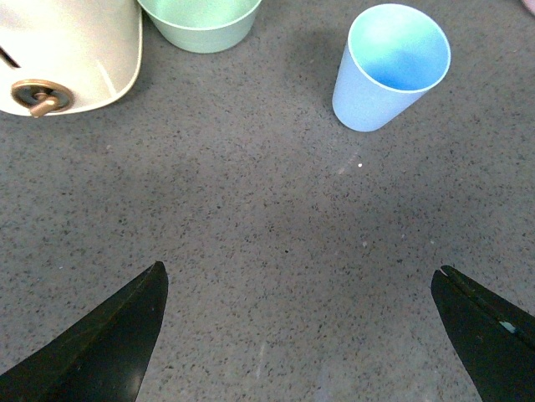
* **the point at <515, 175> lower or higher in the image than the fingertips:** Higher
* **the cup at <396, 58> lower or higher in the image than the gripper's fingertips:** Higher
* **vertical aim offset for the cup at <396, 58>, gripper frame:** Up by 36 mm
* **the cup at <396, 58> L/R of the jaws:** Right
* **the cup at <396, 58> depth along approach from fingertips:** 236 mm
